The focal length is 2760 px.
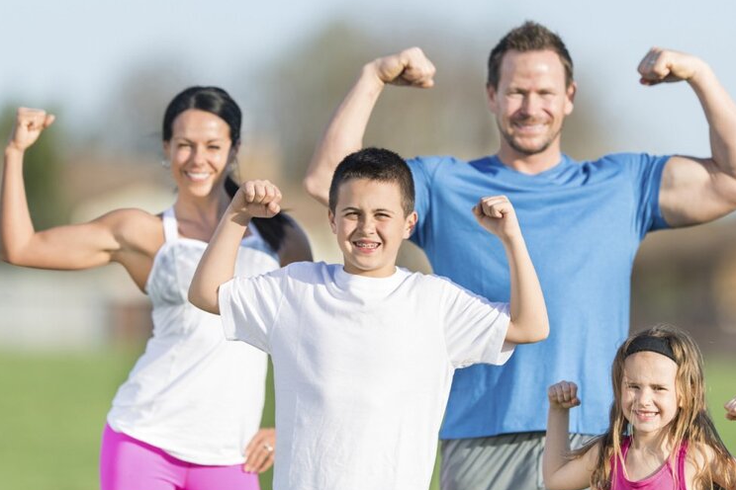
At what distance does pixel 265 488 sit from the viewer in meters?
20.2

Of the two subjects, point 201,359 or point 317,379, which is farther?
point 201,359

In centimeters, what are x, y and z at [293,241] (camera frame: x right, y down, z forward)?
(-27, -1, 1015)

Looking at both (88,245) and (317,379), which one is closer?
(317,379)

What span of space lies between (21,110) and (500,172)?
1686 mm

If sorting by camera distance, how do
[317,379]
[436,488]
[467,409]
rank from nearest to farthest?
[317,379] < [467,409] < [436,488]

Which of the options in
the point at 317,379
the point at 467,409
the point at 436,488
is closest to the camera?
the point at 317,379

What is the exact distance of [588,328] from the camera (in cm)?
918

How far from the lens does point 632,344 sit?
8.15 m

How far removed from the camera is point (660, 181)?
9.63m

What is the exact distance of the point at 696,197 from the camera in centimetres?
961

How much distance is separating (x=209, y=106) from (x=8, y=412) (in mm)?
31108

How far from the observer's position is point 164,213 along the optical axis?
33.5ft

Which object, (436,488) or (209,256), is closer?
(209,256)

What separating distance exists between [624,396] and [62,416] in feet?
105

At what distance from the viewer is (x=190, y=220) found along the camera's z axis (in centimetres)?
1019

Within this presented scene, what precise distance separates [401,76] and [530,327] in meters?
1.68

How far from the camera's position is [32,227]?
389 inches

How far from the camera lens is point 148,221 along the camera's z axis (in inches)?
395

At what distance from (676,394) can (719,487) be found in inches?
12.1

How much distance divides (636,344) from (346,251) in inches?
36.7

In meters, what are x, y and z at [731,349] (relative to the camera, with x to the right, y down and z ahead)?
(10.46, 3.01, 79.17)

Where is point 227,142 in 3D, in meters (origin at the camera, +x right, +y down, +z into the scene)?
(-0.52, -0.38, 10.17)
